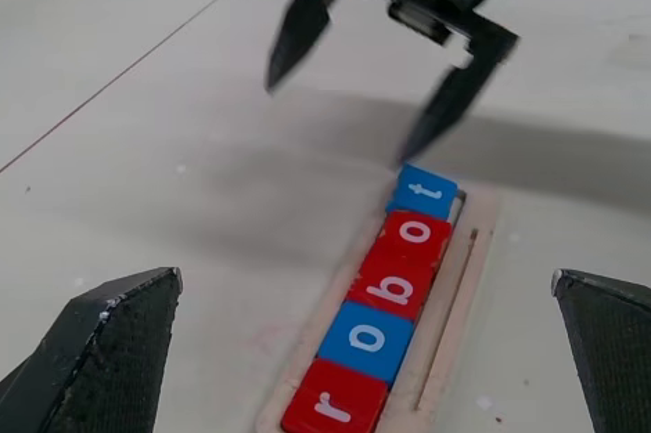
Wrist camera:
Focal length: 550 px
Tell me if the blue block @ 366,341 would slide into a 1 cm opening without touching the sides.
No
Tell me how far into the scene the blue block @ 366,341 sits, measured from the camera. Roughly is fine. Reply in plain English.
The blue block @ 366,341 sits 22 cm from the camera.
